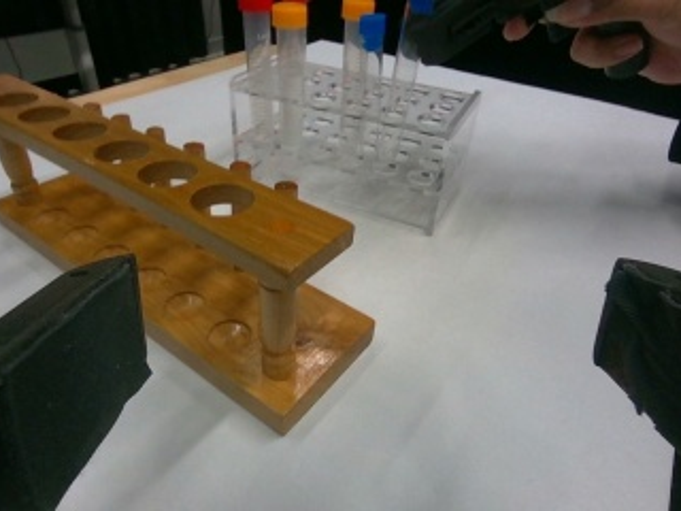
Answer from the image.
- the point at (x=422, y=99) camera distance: 31 centimetres
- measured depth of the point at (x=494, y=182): 37 centimetres
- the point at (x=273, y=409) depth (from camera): 18 centimetres
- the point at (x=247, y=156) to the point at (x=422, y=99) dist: 13 centimetres
